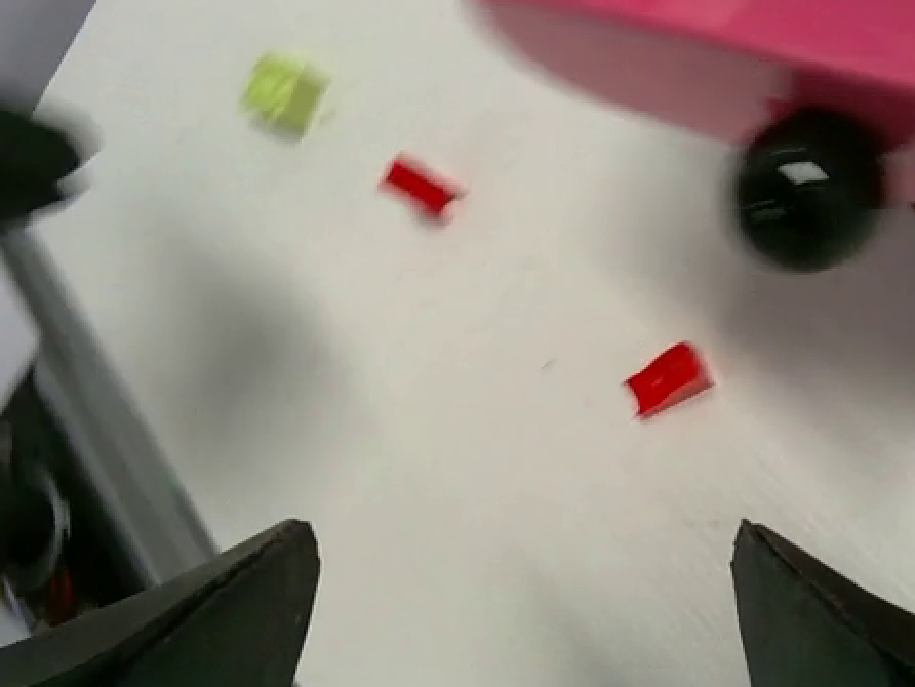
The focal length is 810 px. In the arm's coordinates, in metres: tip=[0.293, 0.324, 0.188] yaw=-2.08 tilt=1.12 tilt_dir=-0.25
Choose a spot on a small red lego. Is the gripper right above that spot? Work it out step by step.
Small red lego: pixel (673, 378)
Spot straight below the gripper: (751, 565)
Gap right in the picture: about -0.024 m
Gap up in the picture: about 0.070 m
Picture right, in the arm's axes = (cos(yaw), sin(yaw)) = (cos(-2.08), sin(-2.08)) = (-0.487, -0.873)
Picture up, in the arm's axes = (-sin(yaw), cos(yaw)) = (0.873, -0.487)
Move = gap right * picture right + gap up * picture up = -0.024 * (-0.487, -0.873) + 0.070 * (0.873, -0.487) = (0.073, -0.013) m
Goal = tip + move = (0.293, 0.324) + (0.073, -0.013) = (0.366, 0.311) m
Distance to move = sqrt(0.073^2 + (-0.013)^2) = 0.074 m
Lined up (within 0.02 m)? 0.074 >= 0.02, so no
